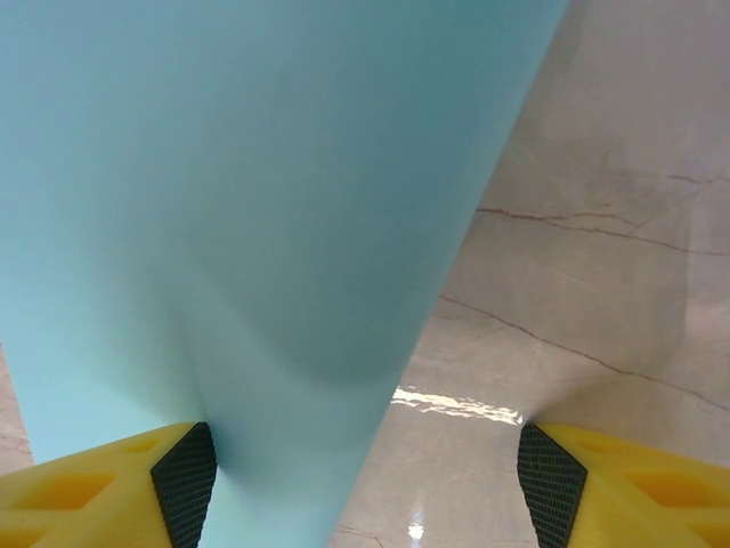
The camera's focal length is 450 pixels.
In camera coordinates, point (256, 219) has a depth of 7.0 centimeters.
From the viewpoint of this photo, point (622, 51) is 5.4 centimeters away.
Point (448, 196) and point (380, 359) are 3.3 centimeters apart.
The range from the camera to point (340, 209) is 6.6 centimeters.
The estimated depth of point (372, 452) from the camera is 10.2 centimeters.
